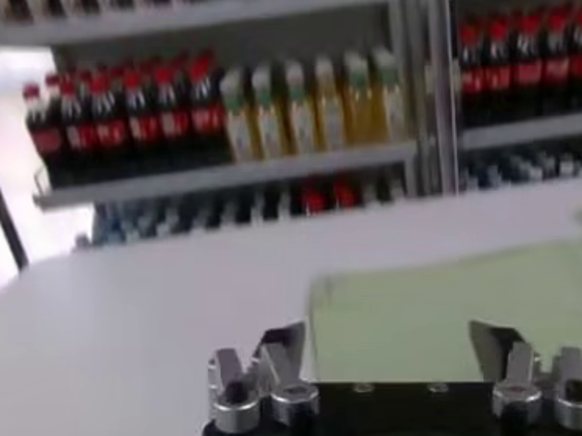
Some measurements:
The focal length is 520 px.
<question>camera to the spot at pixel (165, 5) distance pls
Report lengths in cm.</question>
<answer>Around 113.4 centimetres.</answer>
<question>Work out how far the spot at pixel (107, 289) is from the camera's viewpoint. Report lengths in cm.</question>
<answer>Looks like 61.9 centimetres.</answer>
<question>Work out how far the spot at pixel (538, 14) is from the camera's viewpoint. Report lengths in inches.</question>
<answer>It's about 47.8 inches away.</answer>
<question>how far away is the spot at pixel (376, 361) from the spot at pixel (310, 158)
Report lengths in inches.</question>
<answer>It comes to 32.3 inches.</answer>
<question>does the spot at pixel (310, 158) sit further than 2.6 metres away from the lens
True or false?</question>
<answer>False.</answer>
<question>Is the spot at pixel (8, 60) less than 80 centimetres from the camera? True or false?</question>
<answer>False.</answer>
